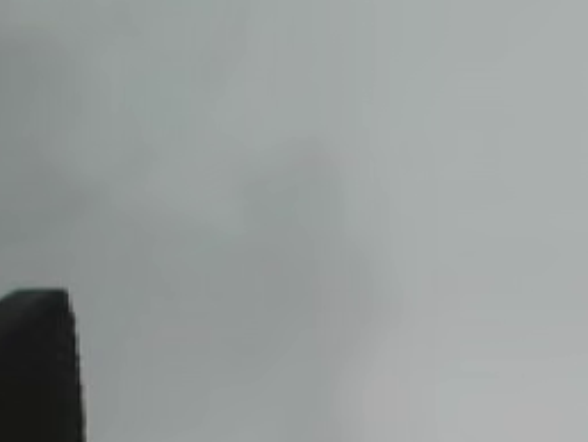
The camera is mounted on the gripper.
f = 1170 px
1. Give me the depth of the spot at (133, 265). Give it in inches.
I'd say 15 in.
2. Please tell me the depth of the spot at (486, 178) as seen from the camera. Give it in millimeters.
About 397 mm.
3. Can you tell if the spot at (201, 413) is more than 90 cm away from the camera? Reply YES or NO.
NO
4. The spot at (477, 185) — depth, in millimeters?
It's roughly 395 mm from the lens.
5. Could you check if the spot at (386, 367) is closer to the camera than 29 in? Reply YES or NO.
YES
